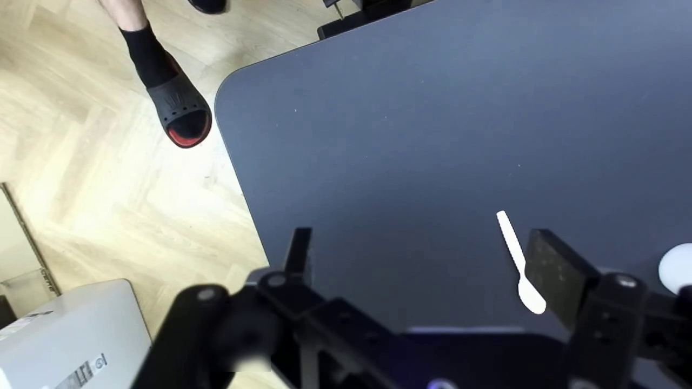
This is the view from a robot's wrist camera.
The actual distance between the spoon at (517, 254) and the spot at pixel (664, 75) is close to 27.1 cm.
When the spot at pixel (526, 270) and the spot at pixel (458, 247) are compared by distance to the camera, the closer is the spot at pixel (526, 270).
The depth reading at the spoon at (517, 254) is 52.4 cm.
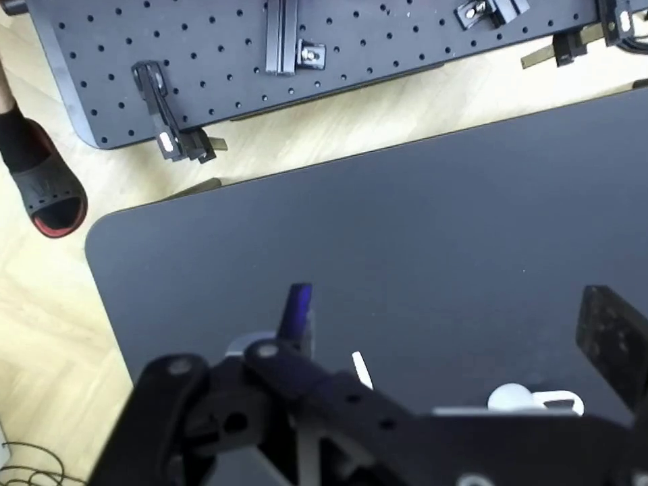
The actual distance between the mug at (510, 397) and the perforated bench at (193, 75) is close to 60.3 cm.
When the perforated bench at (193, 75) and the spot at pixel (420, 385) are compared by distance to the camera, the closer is the perforated bench at (193, 75).
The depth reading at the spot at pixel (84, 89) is 62.7 cm.
